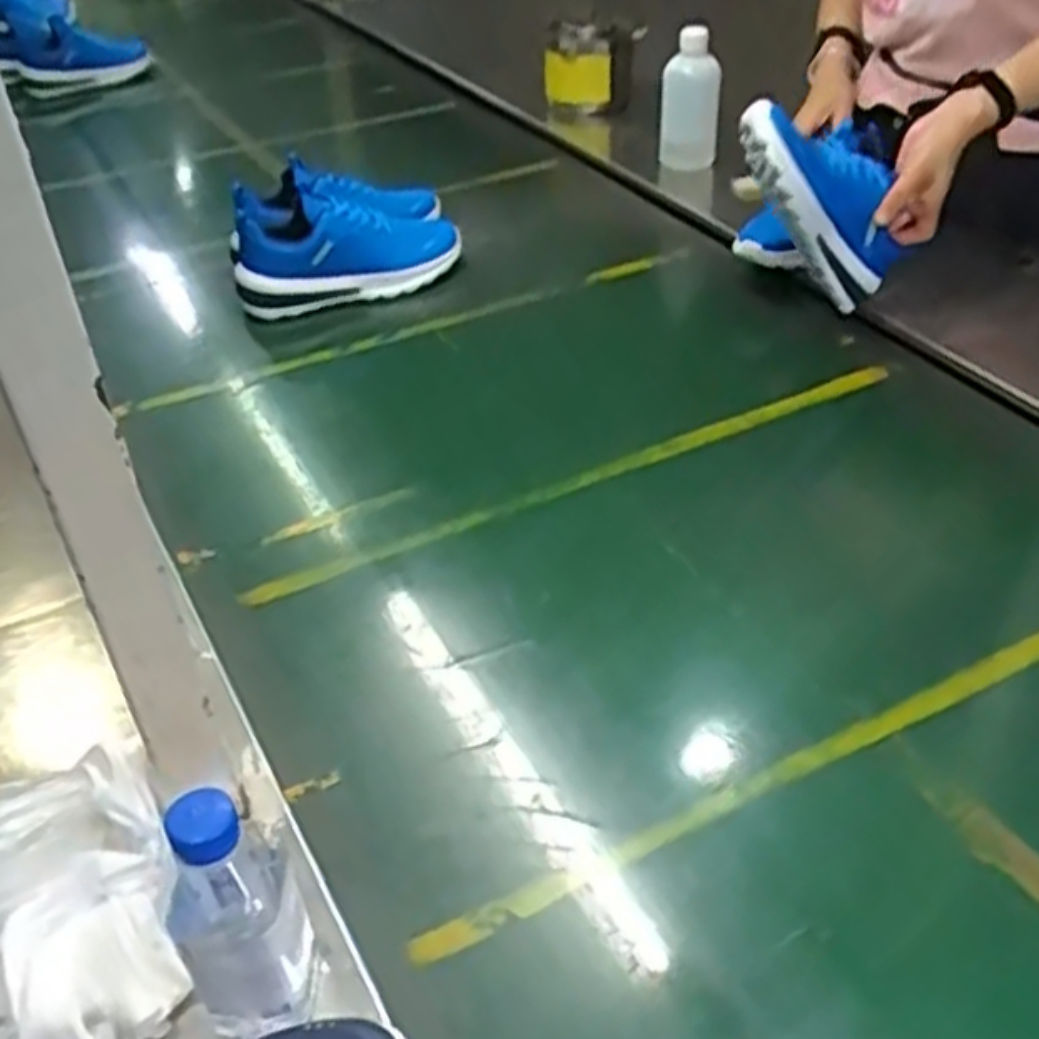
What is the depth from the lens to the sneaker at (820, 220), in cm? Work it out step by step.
Edges: (761, 99), (872, 295)
Real size parallel to the image plane: about 21.8 cm
Apparent size = sqrt((872 - 761)^2 + (295 - 99)^2) = 225 px
Focal length: about 1070 px
Depth = focal length * real size / apparent size = 1070 * 21.8 / 225 = 103.7 cm
